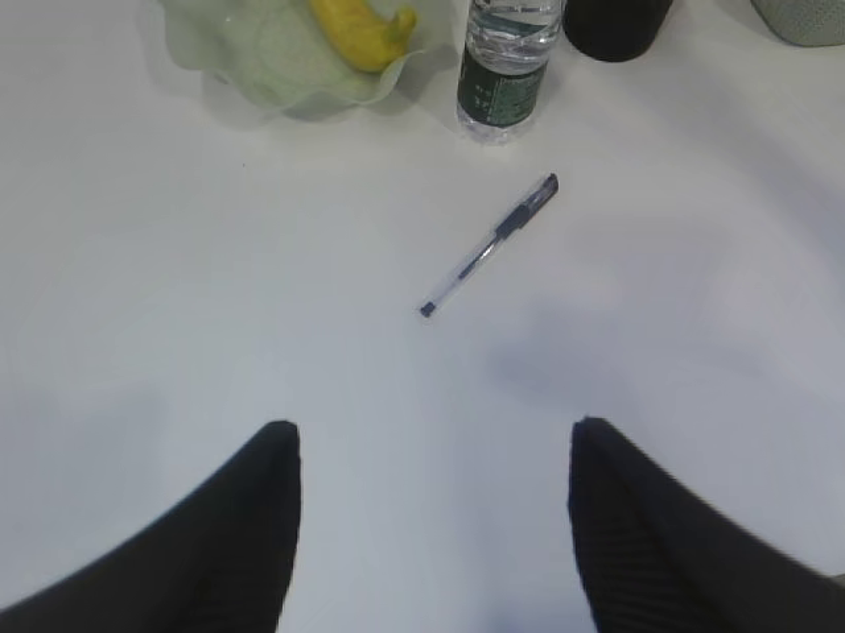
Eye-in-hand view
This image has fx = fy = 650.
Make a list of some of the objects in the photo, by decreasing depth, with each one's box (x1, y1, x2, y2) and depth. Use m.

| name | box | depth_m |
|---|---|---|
| pale green bowl | [161, 0, 450, 109] | 0.524 |
| black pen | [420, 174, 558, 318] | 0.480 |
| yellow banana | [309, 0, 417, 73] | 0.479 |
| clear plastic water bottle | [457, 0, 562, 144] | 0.413 |

